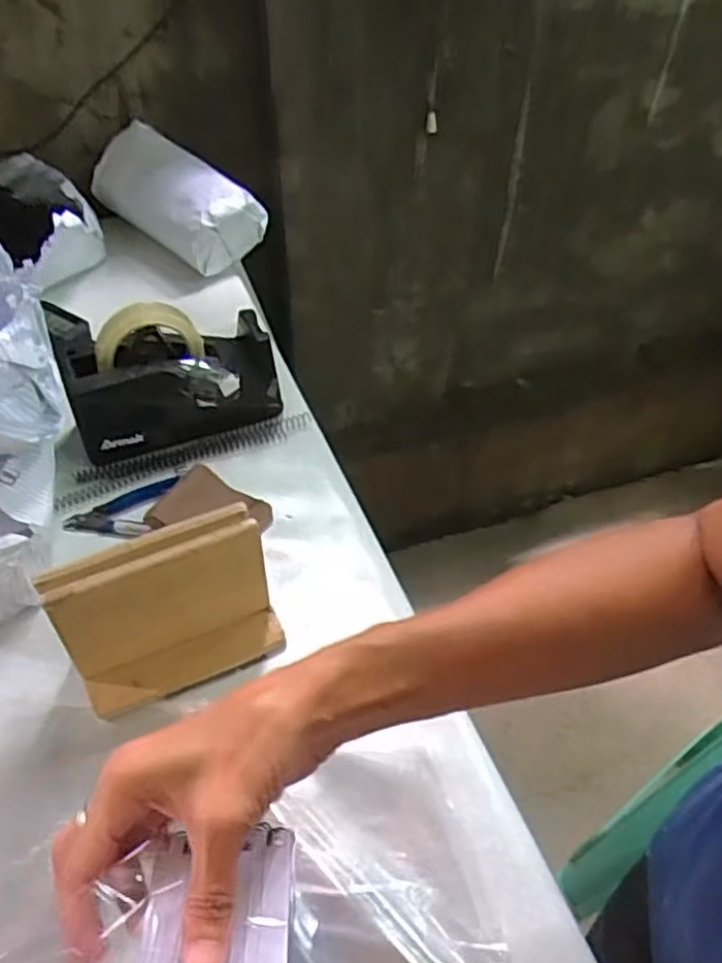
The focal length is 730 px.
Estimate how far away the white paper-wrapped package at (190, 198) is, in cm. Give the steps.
Edge pixels: (105, 148), (251, 251)
Physical size: about 23.2 cm
Size in the image = sqrt((251 - 105)^2 + (251 - 148)^2) = 179 px
Distance = focal length * physical size / size in the image = 730 * 23.2 / 179 = 94.6 cm
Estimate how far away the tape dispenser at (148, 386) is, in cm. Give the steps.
Edge pixels: (63, 384), (280, 386)
Physical size: about 21.1 cm
Size in the image = sqrt((280 - 63)^2 + (386 - 384)^2) = 217 px
Distance = focal length * physical size / size in the image = 730 * 21.1 / 217 = 71.0 cm
